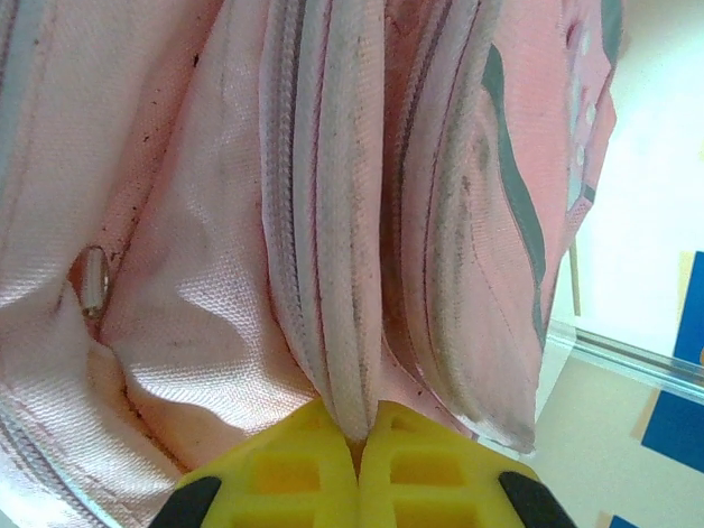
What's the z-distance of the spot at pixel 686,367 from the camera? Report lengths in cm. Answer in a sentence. The spot at pixel 686,367 has a depth from the camera of 67.5 cm.
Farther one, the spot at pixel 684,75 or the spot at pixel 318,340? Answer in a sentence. Of the spot at pixel 684,75 and the spot at pixel 318,340, the camera is farther from the spot at pixel 684,75.
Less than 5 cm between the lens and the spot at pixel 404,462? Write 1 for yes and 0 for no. 0
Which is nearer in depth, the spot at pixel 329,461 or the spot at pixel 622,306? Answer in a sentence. Of the spot at pixel 622,306 and the spot at pixel 329,461, the one nearer the lens is the spot at pixel 329,461.
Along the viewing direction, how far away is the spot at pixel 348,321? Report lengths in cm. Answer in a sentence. The spot at pixel 348,321 sits 6.8 cm from the camera.
